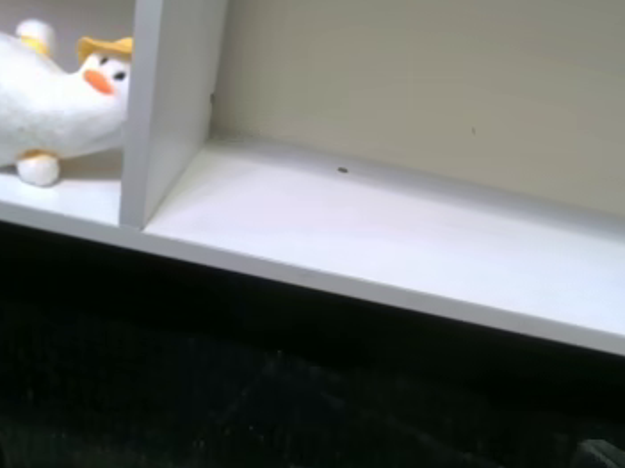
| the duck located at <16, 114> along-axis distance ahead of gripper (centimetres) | 23.1 |
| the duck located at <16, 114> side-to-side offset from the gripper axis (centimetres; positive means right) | -14.8 |
